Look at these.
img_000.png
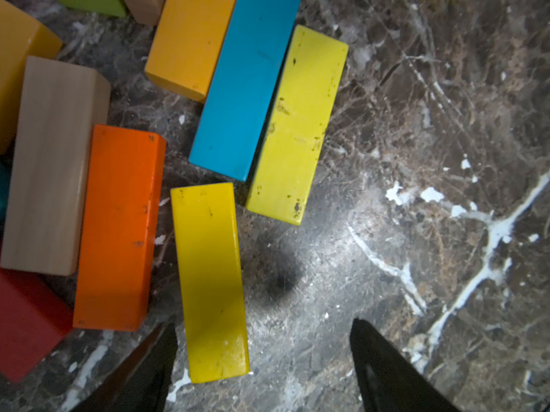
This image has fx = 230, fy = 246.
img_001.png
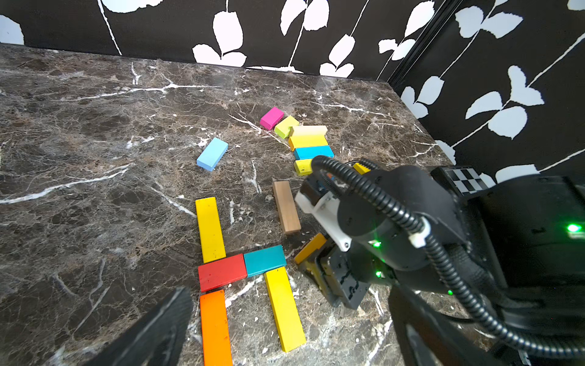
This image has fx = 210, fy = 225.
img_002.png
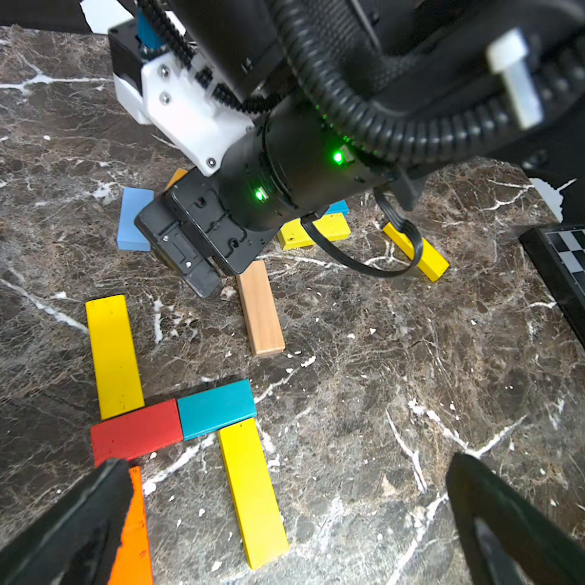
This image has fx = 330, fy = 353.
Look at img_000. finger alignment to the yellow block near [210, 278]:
left by 1.0 inches and up by 0.2 inches
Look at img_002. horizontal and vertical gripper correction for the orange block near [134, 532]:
left by 3.9 inches and down by 5.9 inches
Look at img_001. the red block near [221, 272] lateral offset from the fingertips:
left by 3.4 inches
